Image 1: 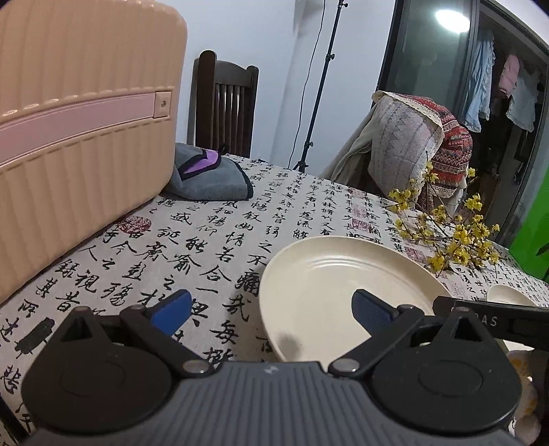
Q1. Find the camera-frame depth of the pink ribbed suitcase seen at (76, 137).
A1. Roughly 0.149 meters

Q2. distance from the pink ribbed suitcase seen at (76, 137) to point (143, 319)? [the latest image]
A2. Roughly 0.165 meters

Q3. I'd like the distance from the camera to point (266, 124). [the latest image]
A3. Roughly 1.429 meters

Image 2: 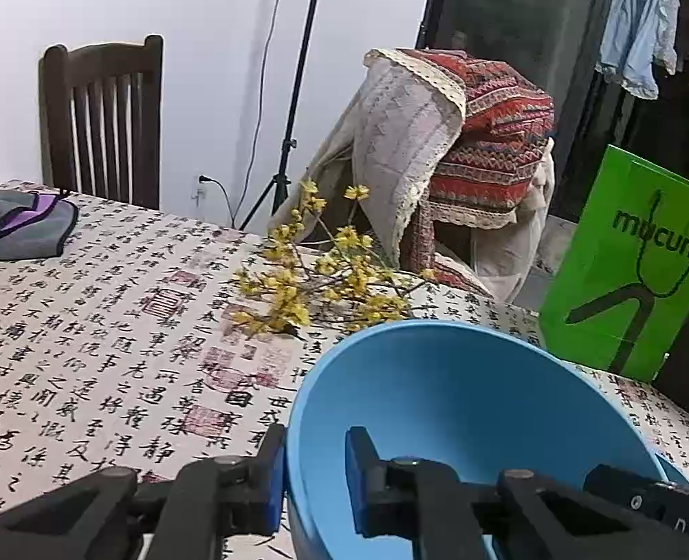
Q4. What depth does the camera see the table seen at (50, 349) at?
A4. Roughly 0.450 meters

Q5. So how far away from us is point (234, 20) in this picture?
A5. Roughly 1.594 meters

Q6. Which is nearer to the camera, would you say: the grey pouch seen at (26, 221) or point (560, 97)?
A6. The grey pouch seen at (26, 221)

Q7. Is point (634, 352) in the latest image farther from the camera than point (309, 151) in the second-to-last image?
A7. No

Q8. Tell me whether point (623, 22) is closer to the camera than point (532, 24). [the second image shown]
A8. No

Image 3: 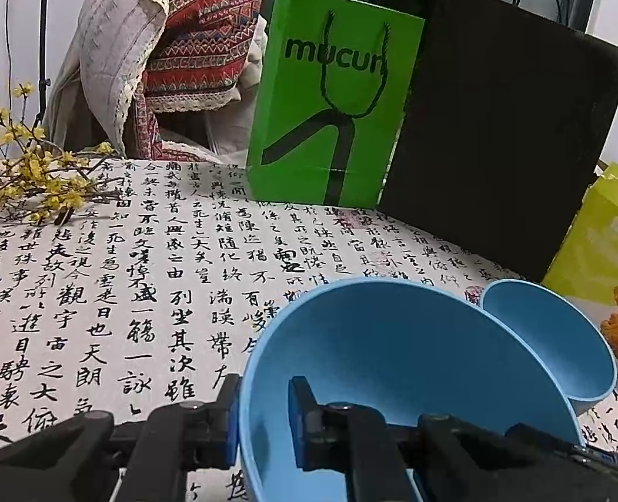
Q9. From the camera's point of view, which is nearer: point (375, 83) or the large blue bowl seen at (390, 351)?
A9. The large blue bowl seen at (390, 351)

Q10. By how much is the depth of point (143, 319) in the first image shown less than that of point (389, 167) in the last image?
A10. 0.516 meters

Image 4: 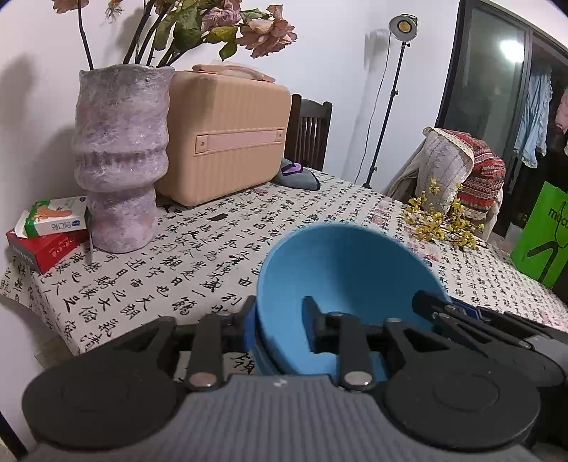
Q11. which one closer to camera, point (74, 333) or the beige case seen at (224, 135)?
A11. Point (74, 333)

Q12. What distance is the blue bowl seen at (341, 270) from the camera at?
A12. Roughly 0.235 meters

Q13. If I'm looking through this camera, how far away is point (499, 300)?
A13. Roughly 0.403 meters

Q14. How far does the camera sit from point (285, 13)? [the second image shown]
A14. Roughly 1.643 meters

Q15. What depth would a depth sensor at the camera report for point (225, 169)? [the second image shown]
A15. Roughly 1.905 meters

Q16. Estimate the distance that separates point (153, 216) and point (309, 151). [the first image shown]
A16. Roughly 1.481 meters

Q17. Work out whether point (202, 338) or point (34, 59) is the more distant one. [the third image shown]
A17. Point (34, 59)

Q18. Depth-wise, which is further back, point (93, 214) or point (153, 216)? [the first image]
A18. Point (153, 216)

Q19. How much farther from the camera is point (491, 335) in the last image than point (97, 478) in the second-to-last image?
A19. 0.027 meters

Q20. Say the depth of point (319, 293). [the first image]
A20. Roughly 0.228 meters

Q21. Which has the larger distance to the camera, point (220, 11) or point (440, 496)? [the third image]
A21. Point (220, 11)

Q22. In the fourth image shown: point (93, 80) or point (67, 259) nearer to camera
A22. Point (93, 80)

